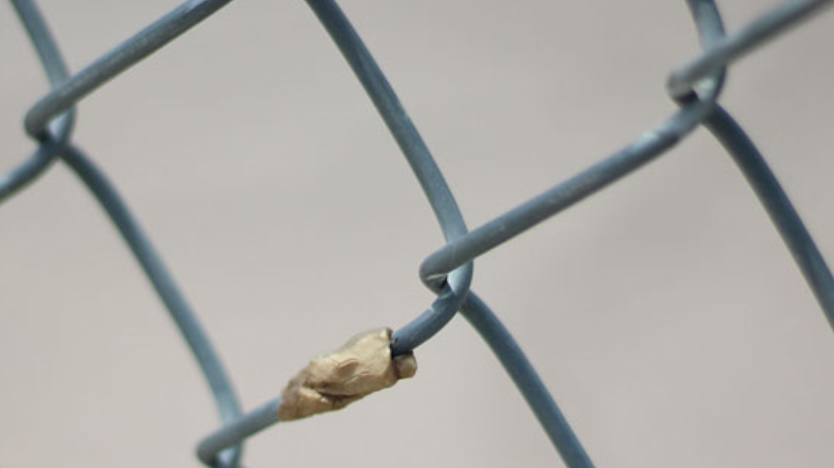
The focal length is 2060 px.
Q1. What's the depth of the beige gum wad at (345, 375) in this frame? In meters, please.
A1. About 0.289 meters

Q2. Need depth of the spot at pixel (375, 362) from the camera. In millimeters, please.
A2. About 287 millimeters

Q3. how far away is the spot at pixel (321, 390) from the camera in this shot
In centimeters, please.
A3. About 29.0 centimeters

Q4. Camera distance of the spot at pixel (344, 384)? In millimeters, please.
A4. About 289 millimeters

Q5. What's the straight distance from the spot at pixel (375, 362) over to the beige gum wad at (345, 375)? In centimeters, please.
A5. About 0.5 centimeters

